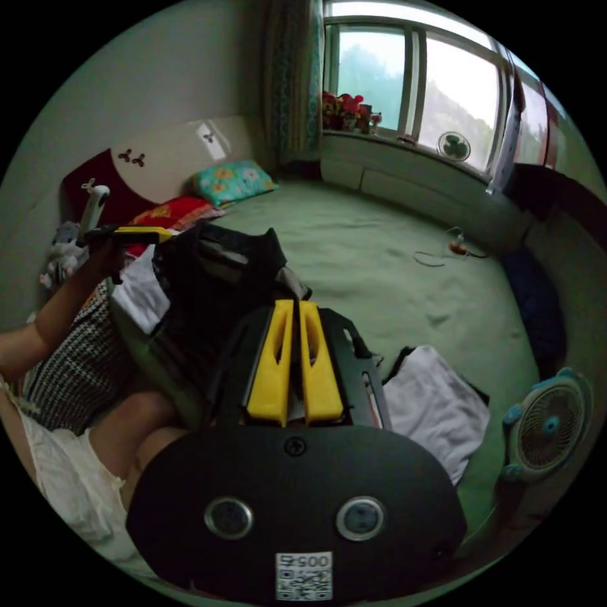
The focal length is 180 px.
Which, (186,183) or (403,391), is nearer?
(403,391)

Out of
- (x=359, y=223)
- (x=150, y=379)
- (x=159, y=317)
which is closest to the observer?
(x=150, y=379)

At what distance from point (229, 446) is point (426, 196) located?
5.744 feet

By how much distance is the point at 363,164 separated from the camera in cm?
126.9

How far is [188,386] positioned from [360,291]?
0.617 metres

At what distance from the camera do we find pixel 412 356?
38.3cm

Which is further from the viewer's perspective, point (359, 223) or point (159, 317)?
point (359, 223)

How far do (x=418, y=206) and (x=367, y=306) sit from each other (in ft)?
4.216

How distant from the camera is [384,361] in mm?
457

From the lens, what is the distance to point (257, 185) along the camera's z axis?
1.235 meters

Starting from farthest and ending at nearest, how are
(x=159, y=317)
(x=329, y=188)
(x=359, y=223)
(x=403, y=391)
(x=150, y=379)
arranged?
1. (x=329, y=188)
2. (x=359, y=223)
3. (x=159, y=317)
4. (x=150, y=379)
5. (x=403, y=391)

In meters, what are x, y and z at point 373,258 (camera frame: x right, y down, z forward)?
(0.314, -0.200, 0.772)

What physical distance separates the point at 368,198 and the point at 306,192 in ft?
1.720

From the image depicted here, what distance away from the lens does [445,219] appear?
45.12 inches

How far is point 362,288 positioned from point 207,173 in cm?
132.9

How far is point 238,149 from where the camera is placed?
1249 millimetres

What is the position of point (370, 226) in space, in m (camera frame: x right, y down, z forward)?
(0.402, -0.461, 0.995)

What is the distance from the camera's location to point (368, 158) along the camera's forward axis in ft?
3.976

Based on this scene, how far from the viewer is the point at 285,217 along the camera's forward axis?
3.260ft

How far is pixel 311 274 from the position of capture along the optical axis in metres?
0.674

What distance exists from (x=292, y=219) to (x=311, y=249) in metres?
0.319

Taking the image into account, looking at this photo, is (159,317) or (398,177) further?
(398,177)

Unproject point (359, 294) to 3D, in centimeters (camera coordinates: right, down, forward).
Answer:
(19.5, -3.0, 61.6)
